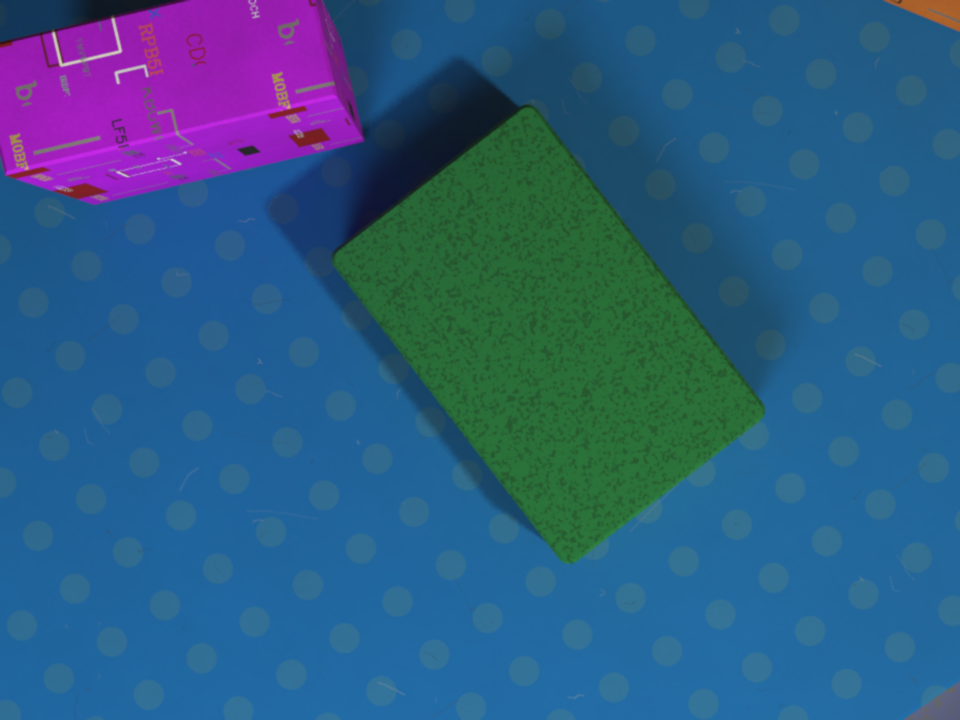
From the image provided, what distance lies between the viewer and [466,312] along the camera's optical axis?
1.486 feet

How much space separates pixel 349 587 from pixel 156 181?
0.124 metres

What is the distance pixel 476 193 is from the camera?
0.452 metres

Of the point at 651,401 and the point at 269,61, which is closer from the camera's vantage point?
the point at 269,61

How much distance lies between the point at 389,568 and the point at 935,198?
185mm

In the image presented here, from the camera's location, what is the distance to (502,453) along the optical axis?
0.453m

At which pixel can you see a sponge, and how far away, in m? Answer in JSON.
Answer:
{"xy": [548, 334], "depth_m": 0.453}

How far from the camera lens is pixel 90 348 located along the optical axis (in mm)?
479

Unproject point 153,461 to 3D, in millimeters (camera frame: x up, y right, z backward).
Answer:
(-28, -92, -479)

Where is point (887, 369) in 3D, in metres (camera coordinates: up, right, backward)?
(-0.003, 0.114, -0.479)

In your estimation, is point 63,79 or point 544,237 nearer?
point 63,79

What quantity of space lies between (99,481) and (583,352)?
14.1 cm

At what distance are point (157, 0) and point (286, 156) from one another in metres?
0.058

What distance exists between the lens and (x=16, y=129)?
38.7cm

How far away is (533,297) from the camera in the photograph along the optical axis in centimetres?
45.3

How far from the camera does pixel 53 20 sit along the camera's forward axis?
18.78 inches

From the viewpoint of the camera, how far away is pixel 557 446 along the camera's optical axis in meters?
0.453
